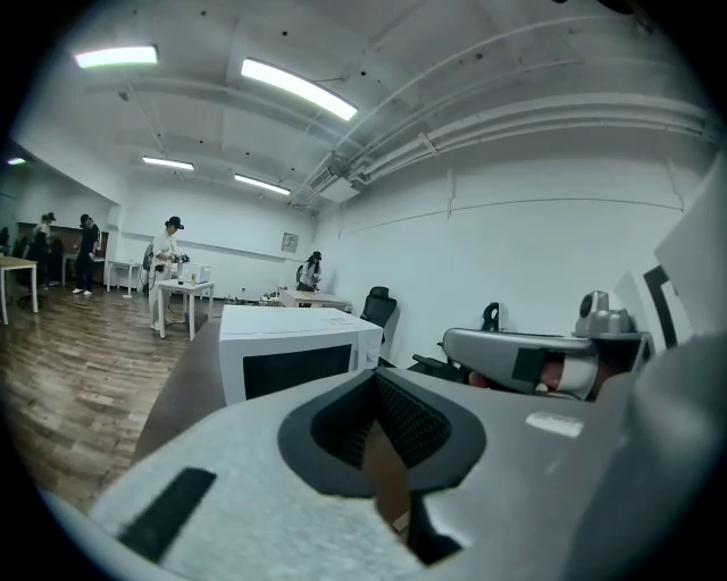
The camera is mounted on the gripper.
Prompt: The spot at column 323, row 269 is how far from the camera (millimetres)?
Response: about 4174 mm

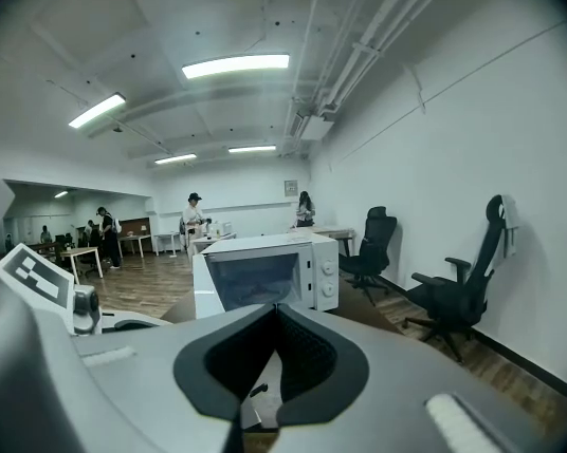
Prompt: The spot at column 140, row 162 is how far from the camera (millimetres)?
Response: about 3843 mm

